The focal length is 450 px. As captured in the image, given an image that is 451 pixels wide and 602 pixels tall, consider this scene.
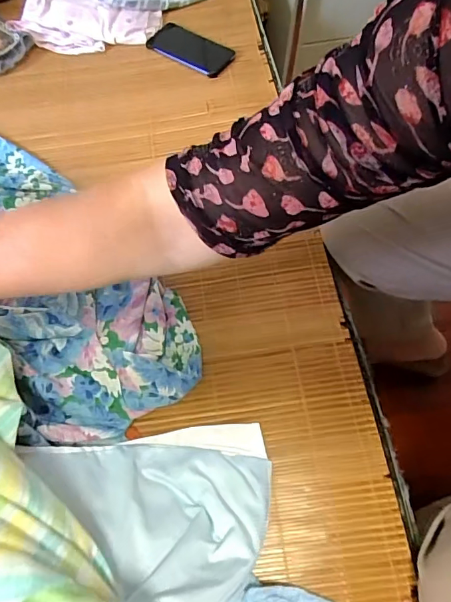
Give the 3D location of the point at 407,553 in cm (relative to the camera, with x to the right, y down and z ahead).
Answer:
(17.6, 24.3, 48.5)

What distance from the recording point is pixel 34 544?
1.082 feet

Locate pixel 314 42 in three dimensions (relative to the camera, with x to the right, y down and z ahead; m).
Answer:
(0.211, -0.615, 1.031)

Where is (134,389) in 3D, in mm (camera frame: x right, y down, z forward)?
(-102, 96, 512)

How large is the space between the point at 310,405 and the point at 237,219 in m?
0.33

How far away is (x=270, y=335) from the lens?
0.57m

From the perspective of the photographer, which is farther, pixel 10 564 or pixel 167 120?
pixel 167 120

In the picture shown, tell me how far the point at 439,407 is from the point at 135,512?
685 mm

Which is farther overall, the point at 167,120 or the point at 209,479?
the point at 167,120

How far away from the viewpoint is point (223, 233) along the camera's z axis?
0.28 metres

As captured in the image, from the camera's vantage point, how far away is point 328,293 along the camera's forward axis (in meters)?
0.59

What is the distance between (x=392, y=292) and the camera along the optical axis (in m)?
0.62

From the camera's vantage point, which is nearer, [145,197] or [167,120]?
[145,197]

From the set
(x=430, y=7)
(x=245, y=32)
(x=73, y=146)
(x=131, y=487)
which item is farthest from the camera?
(x=245, y=32)

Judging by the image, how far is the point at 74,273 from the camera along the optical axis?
315mm

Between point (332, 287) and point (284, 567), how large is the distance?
1.011 feet

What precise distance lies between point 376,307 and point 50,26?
30.31 inches

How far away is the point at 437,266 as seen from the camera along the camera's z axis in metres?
0.56

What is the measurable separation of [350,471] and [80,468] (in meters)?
0.28

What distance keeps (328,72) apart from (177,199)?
112mm

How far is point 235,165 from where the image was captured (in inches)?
10.17

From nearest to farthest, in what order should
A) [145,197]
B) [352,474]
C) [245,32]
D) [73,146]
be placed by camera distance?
[145,197] < [352,474] < [73,146] < [245,32]

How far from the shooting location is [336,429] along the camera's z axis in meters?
0.53
